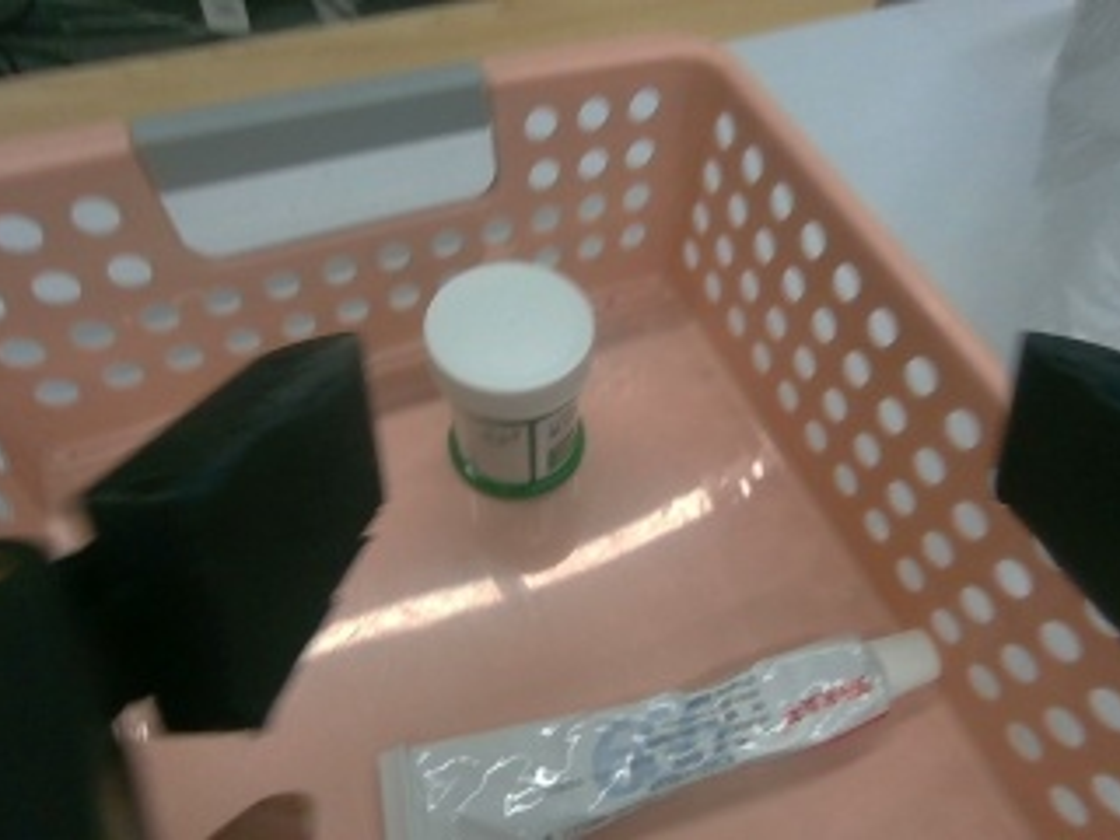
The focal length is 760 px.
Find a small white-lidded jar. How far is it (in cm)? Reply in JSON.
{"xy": [509, 320], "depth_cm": 18.1}
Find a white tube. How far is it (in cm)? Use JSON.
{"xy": [540, 778], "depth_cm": 16.8}
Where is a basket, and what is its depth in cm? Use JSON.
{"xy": [778, 516], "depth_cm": 22.3}
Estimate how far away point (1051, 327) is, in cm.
27.4
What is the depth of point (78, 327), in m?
0.18
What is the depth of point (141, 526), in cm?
6.2
